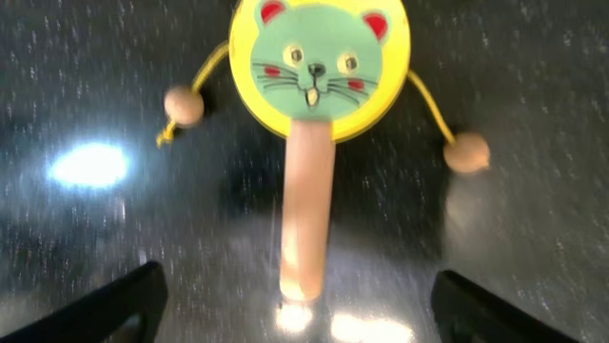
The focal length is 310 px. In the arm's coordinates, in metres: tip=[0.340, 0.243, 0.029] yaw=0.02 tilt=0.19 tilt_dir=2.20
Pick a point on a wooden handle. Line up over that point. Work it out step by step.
Wooden handle: at (304, 210)
Going straight down, the gripper lands at: (303, 270)
Error right in the picture: about -0.001 m
Error up in the picture: about 0.021 m
Picture right, in the arm's axes = (cos(yaw), sin(yaw)) = (cos(0.02), sin(0.02)) = (1.000, 0.020)
Picture up, in the arm's axes = (-sin(yaw), cos(yaw)) = (-0.020, 1.000)
Move = error right * picture right + error up * picture up = -0.001 * (1.000, 0.020) + 0.021 * (-0.020, 1.000) = (-0.001, 0.021) m
New position = tip + move = (0.340, 0.243) + (-0.001, 0.021) = (0.339, 0.264) m
Distance to move = sqrt((-0.001)^2 + 0.021^2) = 0.021 m
Lined up to begin with (within 0.02 m)? 0.021 >= 0.02, so no
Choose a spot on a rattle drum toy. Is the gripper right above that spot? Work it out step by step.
Rattle drum toy: at (319, 67)
Going straight down, the gripper lands at: (303, 270)
Error right in the picture: about 0.001 m
Error up in the picture: about 0.061 m
Picture right, in the arm's axes = (cos(yaw), sin(yaw)) = (cos(0.02), sin(0.02)) = (1.000, 0.020)
Picture up, in the arm's axes = (-sin(yaw), cos(yaw)) = (-0.020, 1.000)
Move = error right * picture right + error up * picture up = 0.001 * (1.000, 0.020) + 0.061 * (-0.020, 1.000) = (0.000, 0.061) m
New position = tip + move = (0.340, 0.243) + (0.000, 0.061) = (0.340, 0.304) m
Distance to move = sqrt(0.000^2 + 0.061^2) = 0.061 m
Lined up (within 0.02 m)? 0.061 >= 0.02, so no
